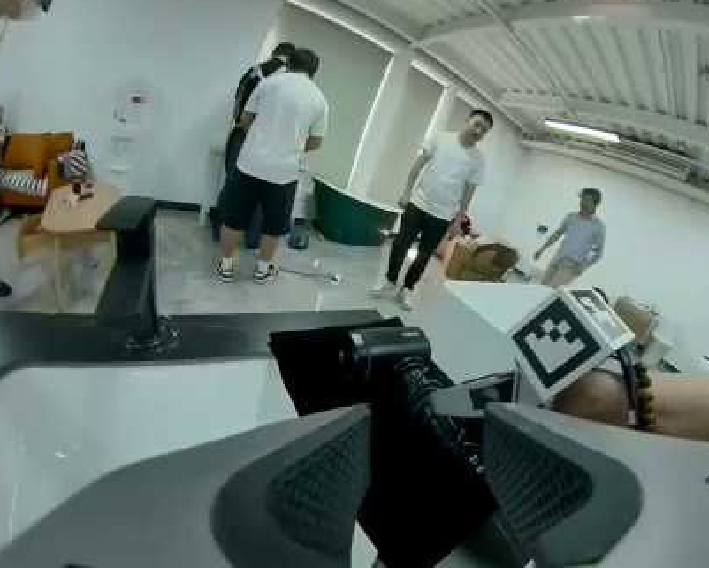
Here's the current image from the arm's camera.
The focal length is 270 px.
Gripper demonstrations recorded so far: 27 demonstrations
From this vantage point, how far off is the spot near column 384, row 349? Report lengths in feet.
1.2
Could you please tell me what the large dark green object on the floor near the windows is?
It looks like a dark green bathtub.
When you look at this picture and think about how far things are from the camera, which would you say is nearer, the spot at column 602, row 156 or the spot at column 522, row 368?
spot at column 522, row 368
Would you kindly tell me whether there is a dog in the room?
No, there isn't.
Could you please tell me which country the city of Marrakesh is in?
Marrakesh is in Morocco.
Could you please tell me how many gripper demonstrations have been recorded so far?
So far, 27 demonstrations have been recorded.
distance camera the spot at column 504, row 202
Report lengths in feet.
16.3
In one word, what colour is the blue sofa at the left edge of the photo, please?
Orange
